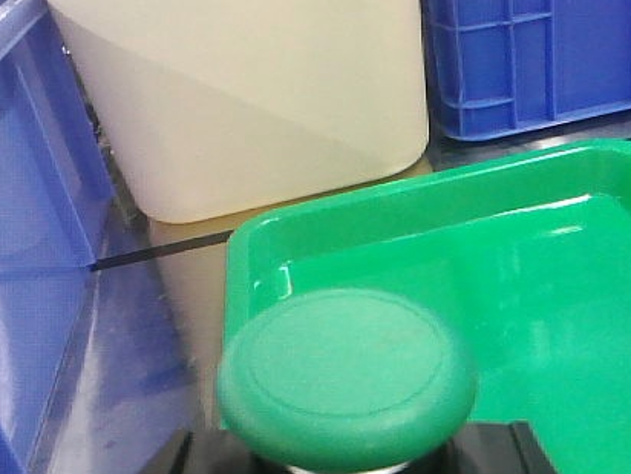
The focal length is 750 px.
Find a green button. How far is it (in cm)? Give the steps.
Pixel: (345, 381)
Edges: (218, 381), (475, 381)
Size in the image = 475 − 218 = 257 px
Actual size ≈ 3.5 cm
Distance from the camera = focal length × actual size / size in the image = 750 × 3.5 / 257 = 10.2 cm
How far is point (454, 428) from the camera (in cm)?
9.9
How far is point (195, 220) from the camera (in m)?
0.542
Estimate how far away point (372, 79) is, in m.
0.503
